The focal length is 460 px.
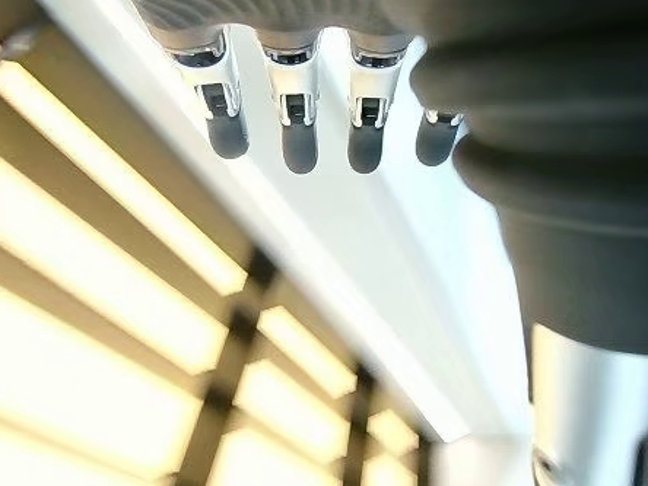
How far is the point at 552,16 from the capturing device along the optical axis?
0.059 meters

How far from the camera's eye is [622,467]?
98 millimetres

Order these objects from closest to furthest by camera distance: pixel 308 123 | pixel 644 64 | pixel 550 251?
1. pixel 644 64
2. pixel 550 251
3. pixel 308 123

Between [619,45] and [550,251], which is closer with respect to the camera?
[619,45]

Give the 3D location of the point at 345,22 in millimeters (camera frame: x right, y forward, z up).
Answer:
(4, 97, 46)

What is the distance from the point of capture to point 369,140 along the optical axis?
18.8 cm

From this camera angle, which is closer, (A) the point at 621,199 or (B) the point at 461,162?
(A) the point at 621,199

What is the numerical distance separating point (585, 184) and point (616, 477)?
2.96 inches

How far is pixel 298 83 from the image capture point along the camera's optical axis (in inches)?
6.41

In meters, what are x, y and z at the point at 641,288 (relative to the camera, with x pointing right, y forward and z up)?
(0.048, 0.071, -0.007)

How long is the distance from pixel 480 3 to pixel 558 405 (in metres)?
0.083

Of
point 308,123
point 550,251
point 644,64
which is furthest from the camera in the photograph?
point 308,123

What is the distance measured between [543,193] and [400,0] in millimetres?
36

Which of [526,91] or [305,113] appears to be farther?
[305,113]

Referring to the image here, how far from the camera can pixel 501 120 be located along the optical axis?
0.070 m

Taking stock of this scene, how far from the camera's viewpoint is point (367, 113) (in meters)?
0.186

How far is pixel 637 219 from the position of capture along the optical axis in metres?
0.062

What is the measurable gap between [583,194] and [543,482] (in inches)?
3.55

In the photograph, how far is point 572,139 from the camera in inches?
2.47

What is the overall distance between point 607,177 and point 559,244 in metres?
0.017

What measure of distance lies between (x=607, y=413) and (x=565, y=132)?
6.1cm

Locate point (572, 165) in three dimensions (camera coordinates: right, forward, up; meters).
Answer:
(0.034, 0.064, 0.011)

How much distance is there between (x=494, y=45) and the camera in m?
0.063
